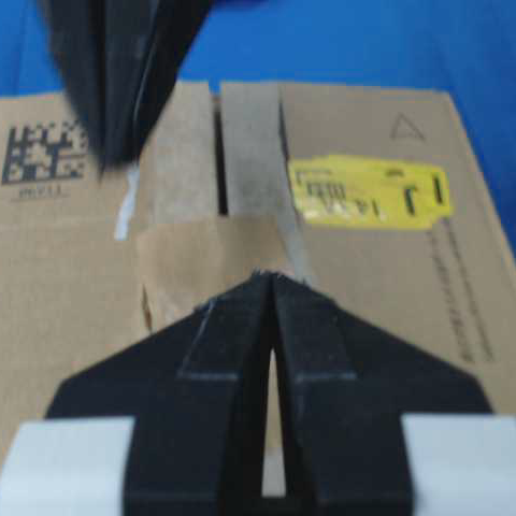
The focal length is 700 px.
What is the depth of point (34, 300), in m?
0.224
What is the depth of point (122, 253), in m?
0.234
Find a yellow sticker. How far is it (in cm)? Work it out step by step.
Pixel: (338, 190)
Opposite edges: (291, 188), (449, 196)
Apparent size = sqrt((449 - 291)^2 + (196 - 188)^2) = 158 px
Actual size: about 6.2 cm
Depth = focal length * actual size / apparent size = 700 * 6.2 / 158 = 27.5 cm
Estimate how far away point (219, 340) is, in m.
0.112
